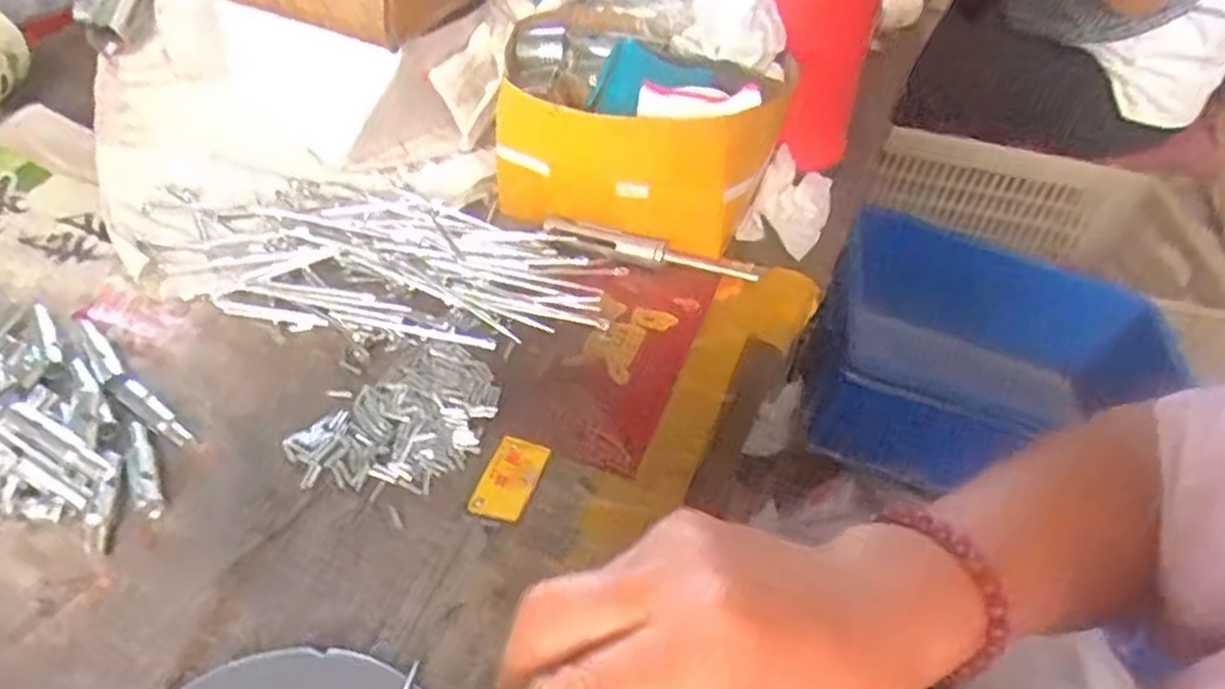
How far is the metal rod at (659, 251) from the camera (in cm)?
48.5
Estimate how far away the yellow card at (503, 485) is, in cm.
36.5
